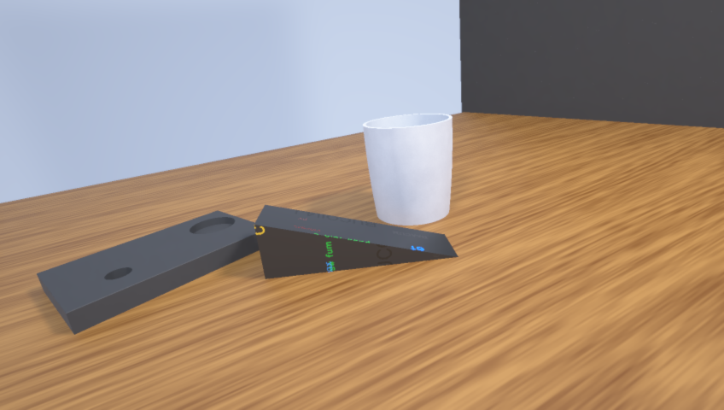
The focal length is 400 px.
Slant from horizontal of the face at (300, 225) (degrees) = 17
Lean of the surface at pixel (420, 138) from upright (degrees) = 1
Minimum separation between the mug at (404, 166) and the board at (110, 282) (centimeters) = 11.6
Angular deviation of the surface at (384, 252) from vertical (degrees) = 0
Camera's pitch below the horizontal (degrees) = 19
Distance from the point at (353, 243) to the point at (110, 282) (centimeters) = 19.8
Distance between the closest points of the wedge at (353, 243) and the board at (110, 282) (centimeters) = 2.0
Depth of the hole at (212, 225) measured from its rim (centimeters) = 0.8
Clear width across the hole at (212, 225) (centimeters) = 4.7
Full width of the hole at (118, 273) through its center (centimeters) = 2.1
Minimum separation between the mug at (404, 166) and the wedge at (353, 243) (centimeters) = 3.0
